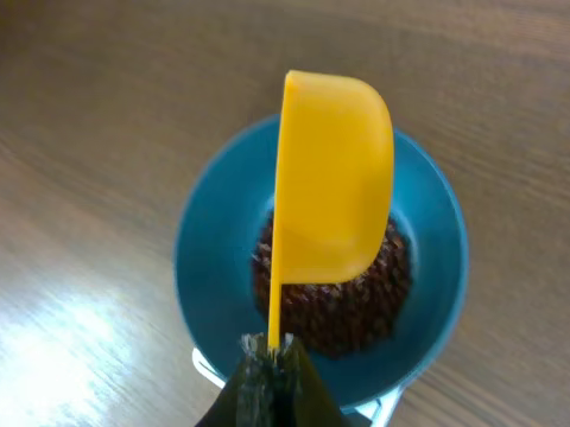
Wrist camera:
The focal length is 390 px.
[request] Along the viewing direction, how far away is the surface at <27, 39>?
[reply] About 53.0 centimetres.
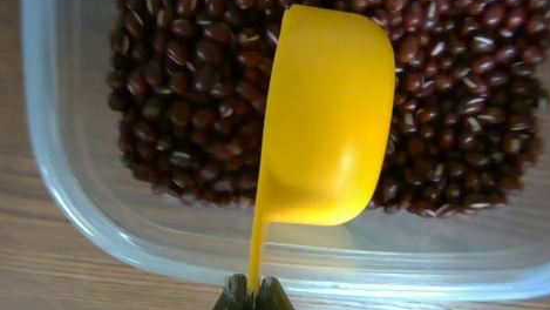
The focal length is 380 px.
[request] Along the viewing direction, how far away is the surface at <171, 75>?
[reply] About 11.6 centimetres.
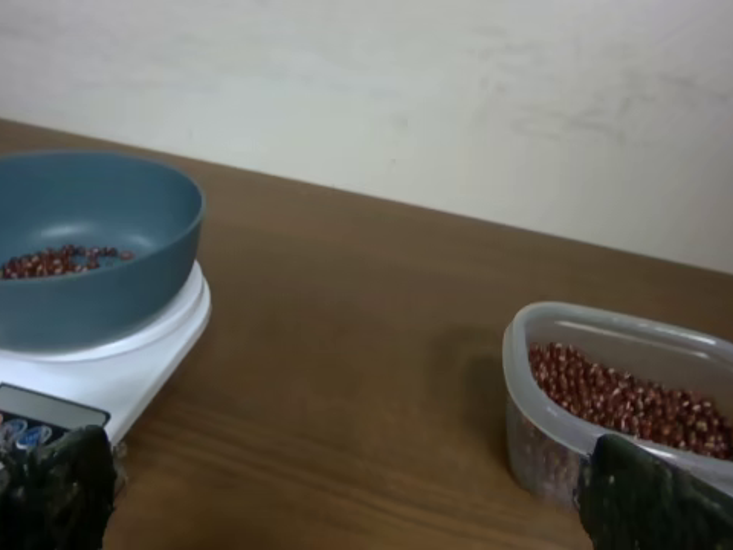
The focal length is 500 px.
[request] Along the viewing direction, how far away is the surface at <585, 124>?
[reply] About 54.1 centimetres.
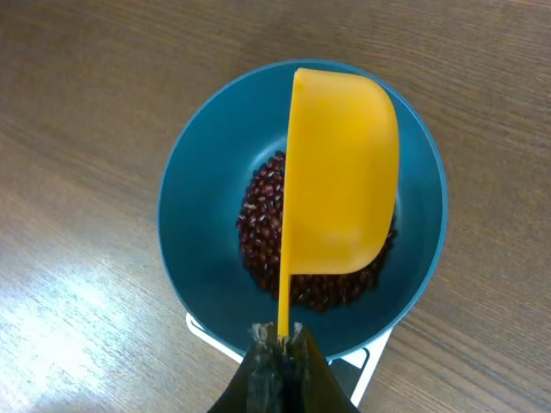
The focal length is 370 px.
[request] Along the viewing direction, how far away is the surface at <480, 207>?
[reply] About 26.1 centimetres.
